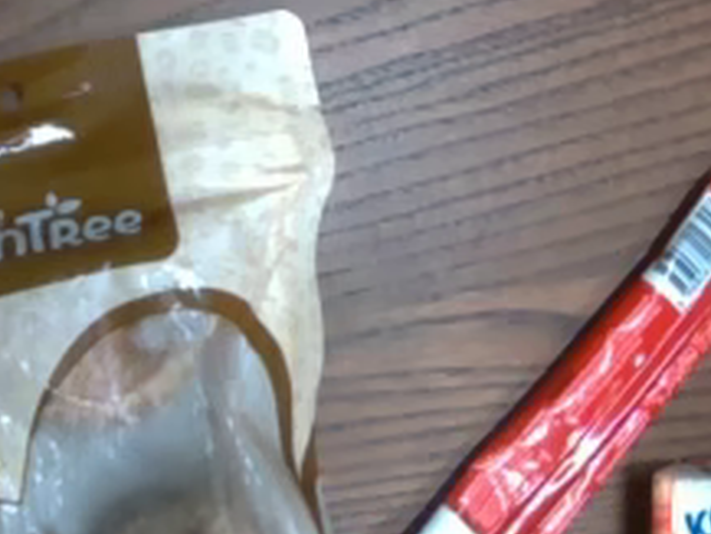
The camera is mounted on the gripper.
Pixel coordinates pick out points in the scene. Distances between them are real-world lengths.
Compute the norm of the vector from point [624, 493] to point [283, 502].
about 0.101 m

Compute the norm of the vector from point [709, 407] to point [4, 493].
about 0.196 m

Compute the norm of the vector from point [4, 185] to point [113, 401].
about 0.059 m

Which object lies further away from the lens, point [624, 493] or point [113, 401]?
point [624, 493]

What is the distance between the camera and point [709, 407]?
about 0.317 m

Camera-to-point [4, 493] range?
about 0.259 m

